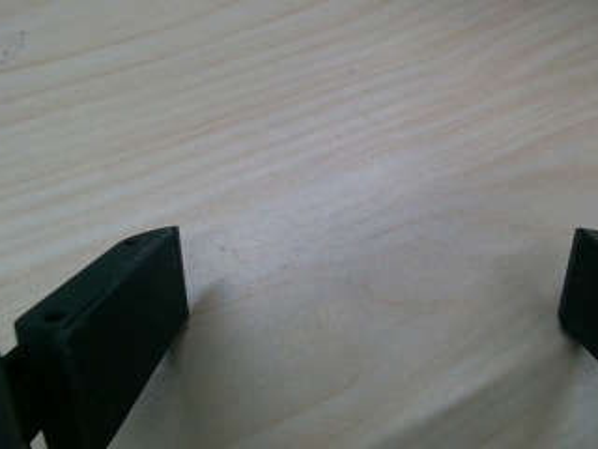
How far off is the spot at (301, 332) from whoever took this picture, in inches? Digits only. 3.9
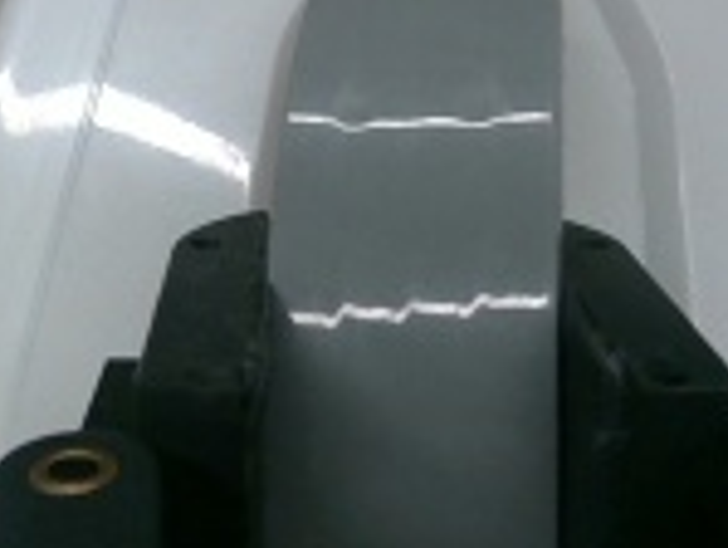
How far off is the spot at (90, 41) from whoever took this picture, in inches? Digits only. 5.9
